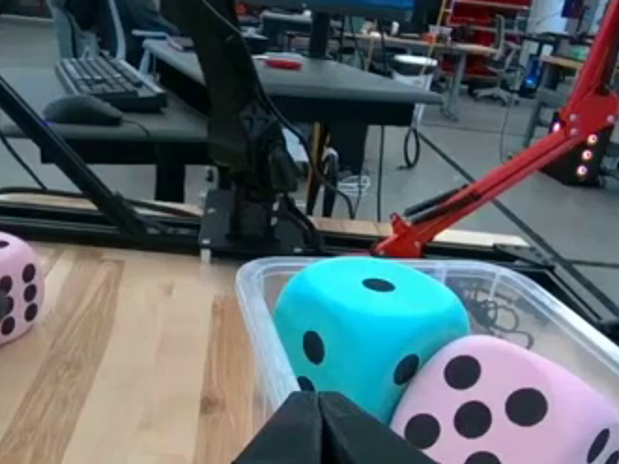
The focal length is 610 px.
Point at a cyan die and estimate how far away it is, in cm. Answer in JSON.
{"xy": [367, 315], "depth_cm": 29.1}
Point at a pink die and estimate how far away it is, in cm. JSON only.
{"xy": [502, 414], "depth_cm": 25.9}
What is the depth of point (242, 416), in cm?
47.2
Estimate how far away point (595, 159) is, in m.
4.33
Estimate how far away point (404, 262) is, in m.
0.38
